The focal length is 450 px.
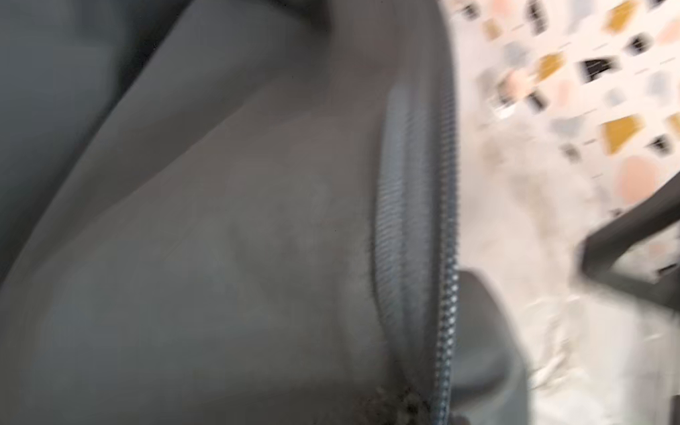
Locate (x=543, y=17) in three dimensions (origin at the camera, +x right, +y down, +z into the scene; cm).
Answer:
(26.8, -24.0, 54.3)

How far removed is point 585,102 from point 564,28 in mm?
95

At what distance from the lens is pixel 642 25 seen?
477 mm

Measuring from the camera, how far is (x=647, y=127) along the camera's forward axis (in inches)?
20.16

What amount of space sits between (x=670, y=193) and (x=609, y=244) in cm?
3.1

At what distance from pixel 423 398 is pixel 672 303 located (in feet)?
0.373

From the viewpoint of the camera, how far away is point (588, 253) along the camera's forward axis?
129 mm

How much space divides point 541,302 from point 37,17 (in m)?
0.336

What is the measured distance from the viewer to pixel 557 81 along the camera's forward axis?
0.559 metres

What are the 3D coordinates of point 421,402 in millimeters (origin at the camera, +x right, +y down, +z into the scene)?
(17, 36, 91)

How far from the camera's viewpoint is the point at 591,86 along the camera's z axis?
53.5 cm

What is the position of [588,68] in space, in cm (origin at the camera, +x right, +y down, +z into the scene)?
(32.5, -17.5, 53.0)

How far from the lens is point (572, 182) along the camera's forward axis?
0.484 m

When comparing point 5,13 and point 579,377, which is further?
point 579,377

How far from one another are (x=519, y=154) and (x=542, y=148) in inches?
2.51

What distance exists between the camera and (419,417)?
0.293 feet

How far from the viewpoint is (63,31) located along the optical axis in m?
0.164

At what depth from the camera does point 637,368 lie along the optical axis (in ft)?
1.211

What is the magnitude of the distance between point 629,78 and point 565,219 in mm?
225
